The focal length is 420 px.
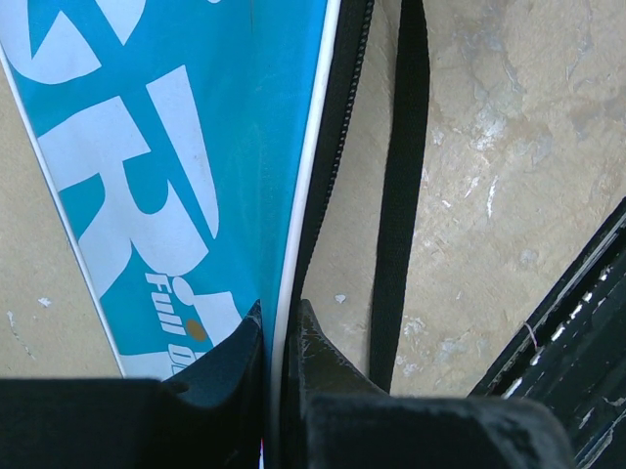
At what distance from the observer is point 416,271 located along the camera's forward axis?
237 mm

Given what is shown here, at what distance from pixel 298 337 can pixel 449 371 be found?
0.17 meters

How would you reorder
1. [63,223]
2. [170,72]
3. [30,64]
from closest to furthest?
[170,72] < [30,64] < [63,223]

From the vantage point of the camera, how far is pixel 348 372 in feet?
0.28

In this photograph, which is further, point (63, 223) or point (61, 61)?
point (63, 223)

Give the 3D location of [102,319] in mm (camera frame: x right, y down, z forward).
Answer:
(-118, 48, 232)

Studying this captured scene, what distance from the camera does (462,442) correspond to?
1.22 inches

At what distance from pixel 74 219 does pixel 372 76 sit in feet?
0.57

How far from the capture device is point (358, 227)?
23.3 centimetres

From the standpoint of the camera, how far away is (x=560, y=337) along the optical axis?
24.2 centimetres

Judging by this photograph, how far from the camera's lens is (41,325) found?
0.23 m

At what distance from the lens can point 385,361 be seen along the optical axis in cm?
24.2

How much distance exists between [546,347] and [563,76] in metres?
0.15

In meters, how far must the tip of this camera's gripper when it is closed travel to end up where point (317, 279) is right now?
0.09

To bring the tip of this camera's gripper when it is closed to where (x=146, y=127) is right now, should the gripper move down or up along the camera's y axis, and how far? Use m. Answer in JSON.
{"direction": "up", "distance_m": 0.073}

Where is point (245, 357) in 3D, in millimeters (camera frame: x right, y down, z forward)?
(-15, 27, 92)

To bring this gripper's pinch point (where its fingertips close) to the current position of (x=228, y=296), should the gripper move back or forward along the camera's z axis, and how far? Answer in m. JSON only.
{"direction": "forward", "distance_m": 0.040}

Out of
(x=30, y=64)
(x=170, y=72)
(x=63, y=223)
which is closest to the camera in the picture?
(x=170, y=72)

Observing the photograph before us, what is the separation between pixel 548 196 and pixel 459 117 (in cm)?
6.8

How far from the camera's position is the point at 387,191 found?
0.757ft

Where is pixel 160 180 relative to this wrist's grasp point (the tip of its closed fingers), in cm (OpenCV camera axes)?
(-5.9, -5.1, 4.0)

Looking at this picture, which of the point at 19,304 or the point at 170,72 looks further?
the point at 19,304

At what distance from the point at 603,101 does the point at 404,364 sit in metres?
0.18

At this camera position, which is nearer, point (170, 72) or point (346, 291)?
point (170, 72)

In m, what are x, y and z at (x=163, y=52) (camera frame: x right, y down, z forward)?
(-0.060, -0.073, 0.168)

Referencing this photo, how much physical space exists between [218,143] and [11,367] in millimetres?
187

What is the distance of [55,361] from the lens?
0.23 metres
